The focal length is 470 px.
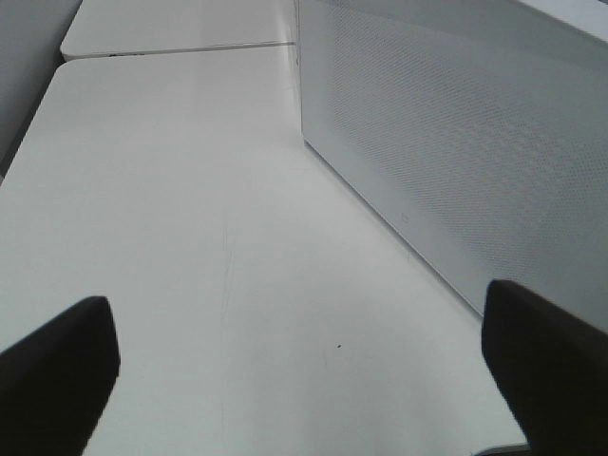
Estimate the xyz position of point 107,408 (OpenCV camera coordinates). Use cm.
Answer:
(-14.6, 15.1, 35.5)

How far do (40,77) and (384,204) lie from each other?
20.94 inches

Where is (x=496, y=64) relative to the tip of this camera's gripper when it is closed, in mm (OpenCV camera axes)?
(108, -111, 142)

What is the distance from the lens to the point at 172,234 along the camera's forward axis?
46.4 cm

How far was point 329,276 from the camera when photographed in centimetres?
42.4

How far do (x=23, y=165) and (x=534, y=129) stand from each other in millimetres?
525

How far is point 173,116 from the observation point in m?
0.588

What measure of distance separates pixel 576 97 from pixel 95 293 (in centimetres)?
39.4

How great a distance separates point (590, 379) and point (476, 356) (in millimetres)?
314

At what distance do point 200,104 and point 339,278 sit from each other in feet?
1.023

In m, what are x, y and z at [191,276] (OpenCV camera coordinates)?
(-0.101, 0.064, 0.430)

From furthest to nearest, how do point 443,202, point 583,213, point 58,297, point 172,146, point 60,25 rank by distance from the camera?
point 60,25 → point 172,146 → point 58,297 → point 443,202 → point 583,213

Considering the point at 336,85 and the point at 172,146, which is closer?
the point at 336,85

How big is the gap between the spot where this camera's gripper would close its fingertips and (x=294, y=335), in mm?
277

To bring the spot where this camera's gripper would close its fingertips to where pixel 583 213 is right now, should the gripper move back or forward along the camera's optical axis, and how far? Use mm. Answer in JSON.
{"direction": "forward", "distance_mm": 135}

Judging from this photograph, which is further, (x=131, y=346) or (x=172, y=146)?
(x=172, y=146)

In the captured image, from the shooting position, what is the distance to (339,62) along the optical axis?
1.313 ft

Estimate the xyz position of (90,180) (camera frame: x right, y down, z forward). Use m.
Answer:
(-0.232, -0.029, 0.518)

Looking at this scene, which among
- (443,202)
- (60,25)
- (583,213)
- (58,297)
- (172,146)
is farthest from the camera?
(60,25)

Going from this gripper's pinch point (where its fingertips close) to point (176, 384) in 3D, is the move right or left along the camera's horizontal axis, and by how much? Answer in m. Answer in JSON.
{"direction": "left", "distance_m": 0.097}

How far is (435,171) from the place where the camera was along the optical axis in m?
0.352

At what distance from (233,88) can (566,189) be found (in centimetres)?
45.8

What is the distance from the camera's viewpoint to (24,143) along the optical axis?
56.5 cm

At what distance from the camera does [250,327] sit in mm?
394

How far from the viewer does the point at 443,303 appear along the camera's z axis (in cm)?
40.2

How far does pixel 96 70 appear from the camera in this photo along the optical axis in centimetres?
66.4

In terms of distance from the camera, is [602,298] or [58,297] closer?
[602,298]
